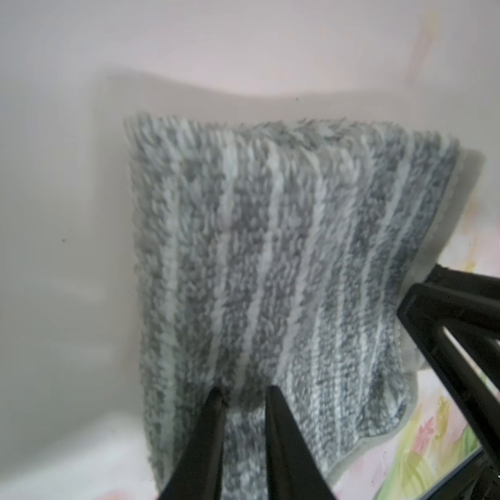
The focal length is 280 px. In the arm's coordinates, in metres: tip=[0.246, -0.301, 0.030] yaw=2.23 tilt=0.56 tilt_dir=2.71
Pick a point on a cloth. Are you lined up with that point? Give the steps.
Cloth: at (305, 318)
Spot straight below the gripper: (244, 398)
Error right in the image ≈ 0.025 m
Error up in the image ≈ 0.022 m
Image right, in the arm's axes = (cos(yaw), sin(yaw)) = (cos(2.23), sin(2.23)) = (-0.612, 0.790)
Image up, in the arm's axes = (-sin(yaw), cos(yaw)) = (-0.790, -0.612)
Move = error right × image right + error up × image up = 0.025 × (-0.612, 0.790) + 0.022 × (-0.790, -0.612) = (-0.033, 0.006) m
Goal = tip + move = (0.246, -0.301) + (-0.033, 0.006) = (0.213, -0.295) m
Distance to move = √((-0.033)² + 0.006²) = 0.034 m
Lined up (within 0.02 m)? 0.034 ≥ 0.02, so no
